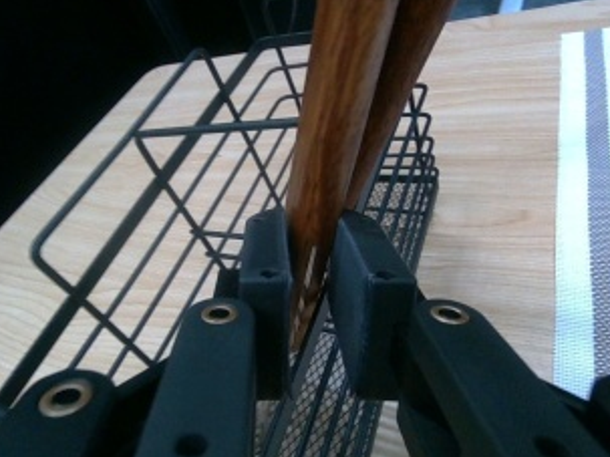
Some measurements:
Question: between the point at (17, 43) and the point at (367, 383) which is further from camera
Answer: point at (17, 43)

Question: Q: distance between the point at (135, 359) and the point at (367, 383), in centimetres? Just the number.
Answer: 23.5

Question: Checking: how far is the point at (141, 178) from my camera right now, in centimetres? Just the number.
Answer: 42.0

Question: Tell me which of the point at (455, 335) and the point at (101, 230) sits nearer to the lens.
Answer: point at (455, 335)

Question: How far away does the point at (135, 359) sit from the point where this was shot, in centimetres? Just the number.
Answer: 27.6

Question: Find the distance between the point at (455, 335) and the point at (101, 230). Use centimetres. Just the number.
Answer: 37.6

